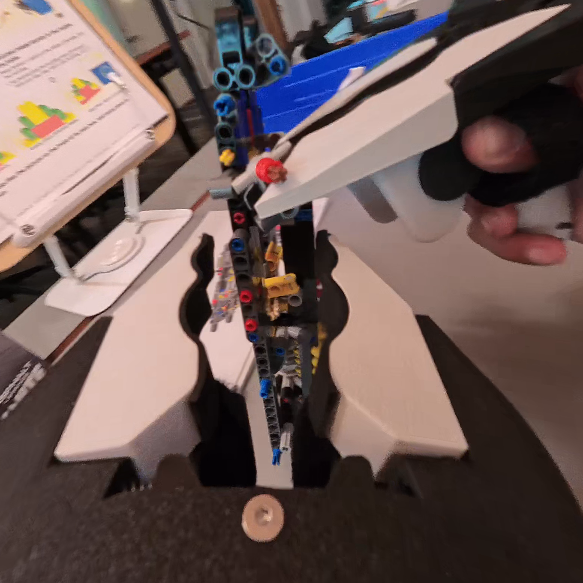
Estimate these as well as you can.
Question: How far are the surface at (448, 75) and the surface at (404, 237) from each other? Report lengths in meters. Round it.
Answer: Just about 0.26 meters.

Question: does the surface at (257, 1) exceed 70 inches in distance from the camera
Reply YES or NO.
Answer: YES

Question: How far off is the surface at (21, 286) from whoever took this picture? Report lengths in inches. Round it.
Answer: Maybe 76 inches.

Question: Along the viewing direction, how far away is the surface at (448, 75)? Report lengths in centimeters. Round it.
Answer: About 10 centimeters.

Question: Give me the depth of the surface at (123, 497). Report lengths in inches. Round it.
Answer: Depth: 2 inches.

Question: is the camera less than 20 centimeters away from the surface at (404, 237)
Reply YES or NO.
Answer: NO

